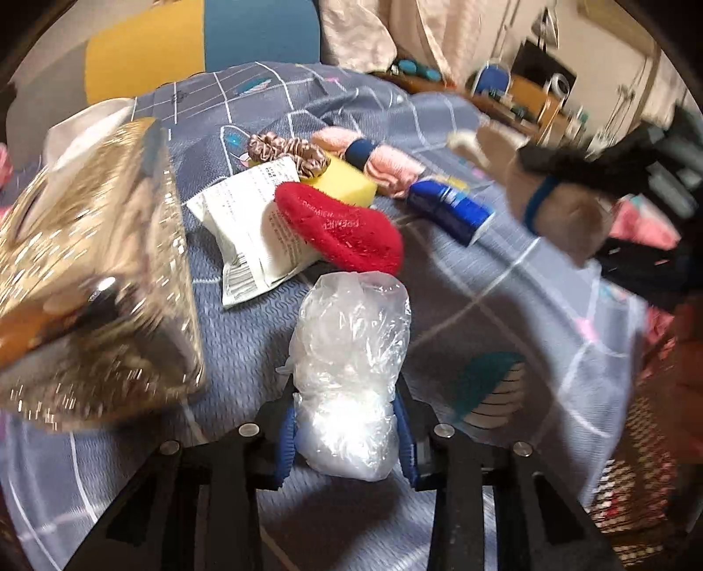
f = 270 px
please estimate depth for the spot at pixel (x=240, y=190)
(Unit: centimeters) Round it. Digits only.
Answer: 17
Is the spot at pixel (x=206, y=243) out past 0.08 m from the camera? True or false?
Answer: True.
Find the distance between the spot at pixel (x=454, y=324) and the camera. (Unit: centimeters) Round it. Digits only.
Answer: 18
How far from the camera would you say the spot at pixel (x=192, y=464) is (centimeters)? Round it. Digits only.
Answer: 6
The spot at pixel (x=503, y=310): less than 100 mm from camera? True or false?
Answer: False.
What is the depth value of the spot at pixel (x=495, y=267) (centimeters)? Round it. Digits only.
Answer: 22
